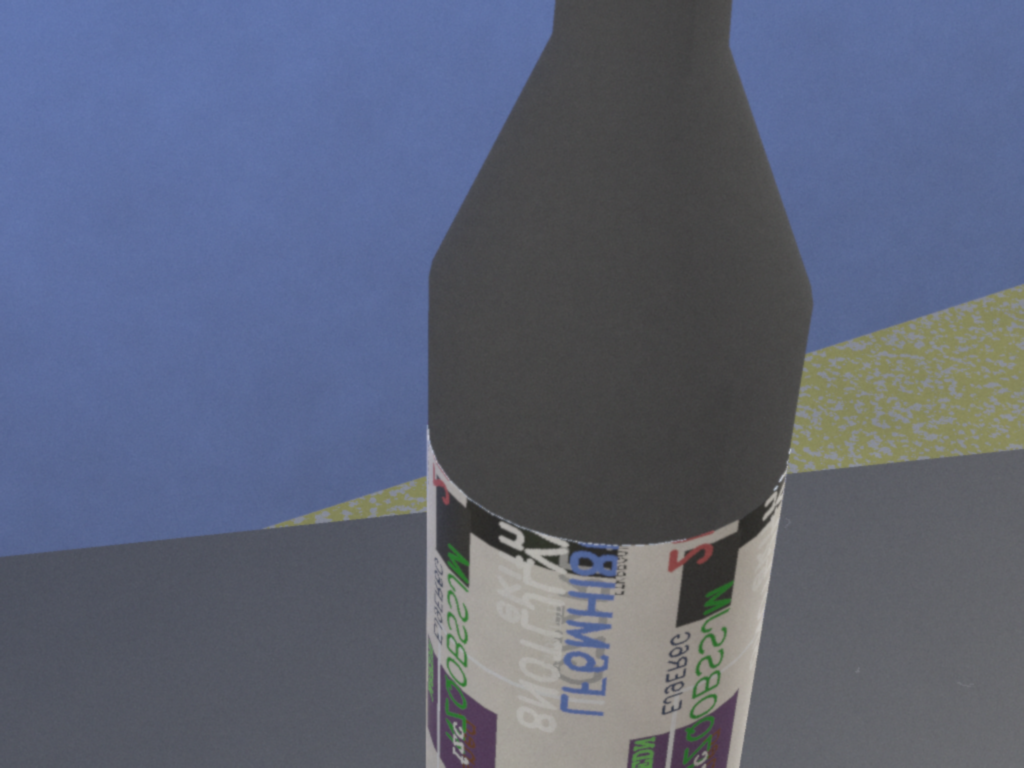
The distance between the lens and the spot at column 416, row 568 is 21 inches.
In camera coordinates, the spot at column 684, row 557 has a depth of 13 inches.
Compared with the spot at column 706, row 326, the spot at column 510, row 732 is farther from the lens by 2 inches.
Seen from the camera, the spot at column 589, row 580 lies at a depth of 13 inches.
The vector from the spot at column 706, row 326 to the spot at column 416, row 568 has a length of 10 inches.
